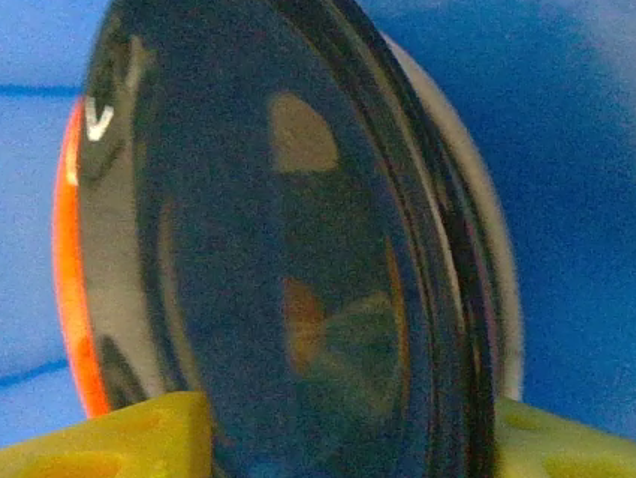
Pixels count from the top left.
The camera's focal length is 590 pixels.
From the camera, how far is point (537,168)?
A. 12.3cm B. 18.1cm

A.

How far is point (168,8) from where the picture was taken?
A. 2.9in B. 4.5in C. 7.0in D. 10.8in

B.

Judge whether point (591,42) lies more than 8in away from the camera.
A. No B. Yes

A.

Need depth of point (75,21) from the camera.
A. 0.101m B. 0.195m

B.

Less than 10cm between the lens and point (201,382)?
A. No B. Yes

A.

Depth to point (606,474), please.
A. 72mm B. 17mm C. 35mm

A.

